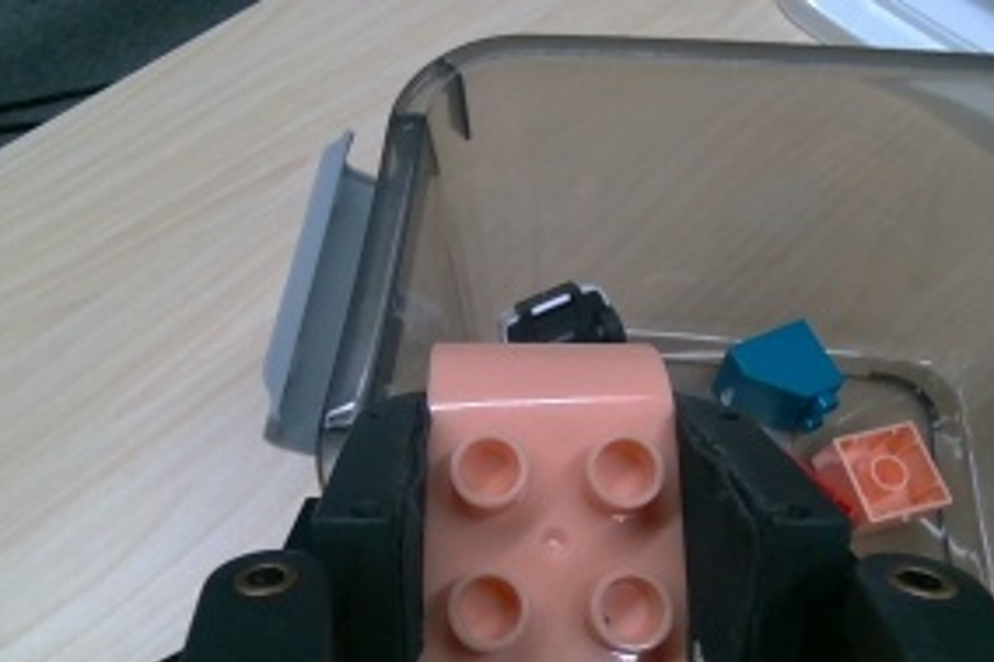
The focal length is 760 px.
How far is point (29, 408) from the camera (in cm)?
32.1
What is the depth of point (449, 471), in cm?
10.1
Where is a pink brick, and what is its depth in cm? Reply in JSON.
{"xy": [547, 527], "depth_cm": 10.5}
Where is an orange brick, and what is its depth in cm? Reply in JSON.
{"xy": [890, 474], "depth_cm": 26.6}
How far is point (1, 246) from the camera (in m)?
0.358
